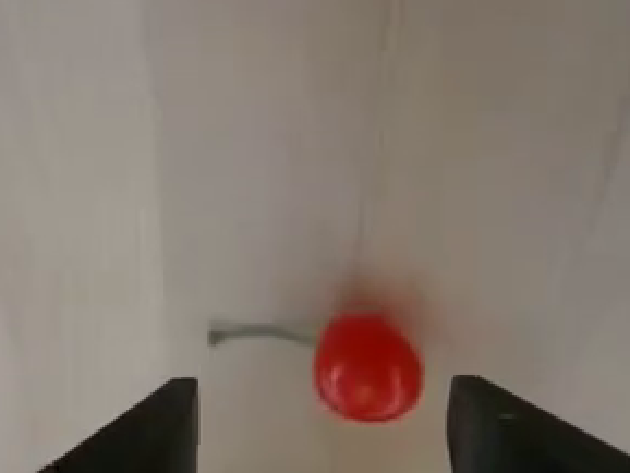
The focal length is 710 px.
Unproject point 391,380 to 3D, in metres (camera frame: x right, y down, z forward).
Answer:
(0.016, 0.031, 0.153)

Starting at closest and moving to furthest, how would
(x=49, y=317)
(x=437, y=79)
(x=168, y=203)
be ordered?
1. (x=437, y=79)
2. (x=168, y=203)
3. (x=49, y=317)

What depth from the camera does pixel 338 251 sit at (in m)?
0.157

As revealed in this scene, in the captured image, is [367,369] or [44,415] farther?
[44,415]

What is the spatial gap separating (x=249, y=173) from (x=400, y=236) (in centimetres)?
3.5

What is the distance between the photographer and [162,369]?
18.2cm

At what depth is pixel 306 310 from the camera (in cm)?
16.6

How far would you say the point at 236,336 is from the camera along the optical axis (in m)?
0.173

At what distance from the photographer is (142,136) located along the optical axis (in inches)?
5.84

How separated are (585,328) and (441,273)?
3.4 cm

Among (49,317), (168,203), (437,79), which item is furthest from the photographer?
(49,317)

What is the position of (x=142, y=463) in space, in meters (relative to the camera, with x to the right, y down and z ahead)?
(-0.018, 0.024, 0.073)

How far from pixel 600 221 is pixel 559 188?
0.011 m

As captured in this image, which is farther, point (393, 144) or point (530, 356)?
point (530, 356)

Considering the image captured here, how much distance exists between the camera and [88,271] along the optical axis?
168mm

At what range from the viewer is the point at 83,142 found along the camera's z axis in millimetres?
151

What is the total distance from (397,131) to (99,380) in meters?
0.106

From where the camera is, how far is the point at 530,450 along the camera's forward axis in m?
0.081

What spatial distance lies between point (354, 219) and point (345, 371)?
3.3 cm

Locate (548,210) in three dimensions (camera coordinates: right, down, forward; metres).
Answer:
(0.046, -0.005, 0.146)

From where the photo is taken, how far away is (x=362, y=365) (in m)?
0.154

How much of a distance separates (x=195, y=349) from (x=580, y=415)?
9.4cm

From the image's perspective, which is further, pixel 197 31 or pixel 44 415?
pixel 44 415
